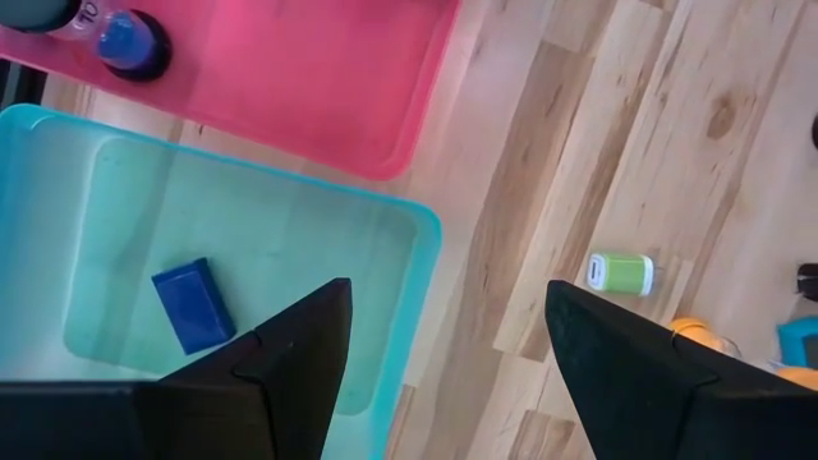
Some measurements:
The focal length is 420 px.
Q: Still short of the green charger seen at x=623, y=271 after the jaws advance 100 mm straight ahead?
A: yes
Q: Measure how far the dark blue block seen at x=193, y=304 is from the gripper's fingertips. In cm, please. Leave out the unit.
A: 24.5
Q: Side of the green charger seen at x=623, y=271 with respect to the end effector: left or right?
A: right
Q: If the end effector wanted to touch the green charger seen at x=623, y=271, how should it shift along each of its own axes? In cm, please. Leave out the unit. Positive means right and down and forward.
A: (14.1, 7.0, 17.3)
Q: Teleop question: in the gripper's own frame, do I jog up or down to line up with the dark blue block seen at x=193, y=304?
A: down
